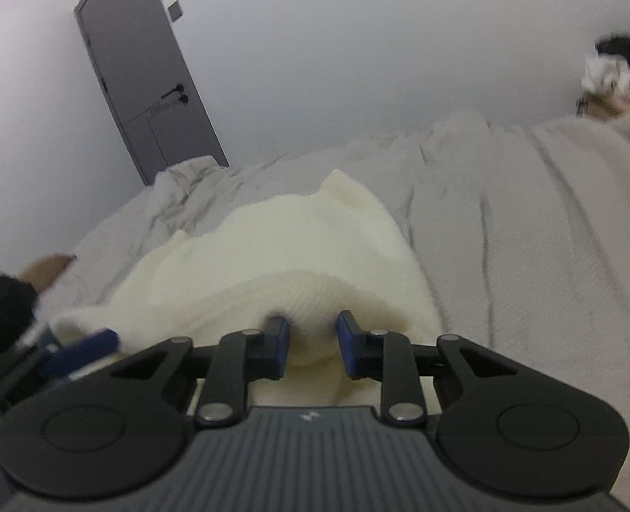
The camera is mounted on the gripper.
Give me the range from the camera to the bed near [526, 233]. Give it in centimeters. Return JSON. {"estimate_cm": 31.0}
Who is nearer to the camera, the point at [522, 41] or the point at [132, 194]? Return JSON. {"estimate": "point at [522, 41]"}
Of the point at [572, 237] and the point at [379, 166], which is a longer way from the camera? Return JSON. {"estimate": "point at [379, 166]"}
